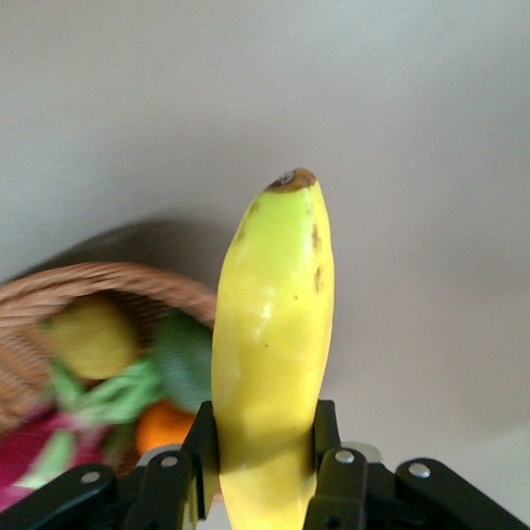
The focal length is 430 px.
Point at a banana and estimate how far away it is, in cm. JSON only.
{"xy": [272, 337], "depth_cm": 11.8}
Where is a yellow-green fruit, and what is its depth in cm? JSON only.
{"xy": [95, 337], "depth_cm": 30.9}
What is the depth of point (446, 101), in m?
0.314
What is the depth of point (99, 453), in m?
0.346
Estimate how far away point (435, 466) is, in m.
0.107
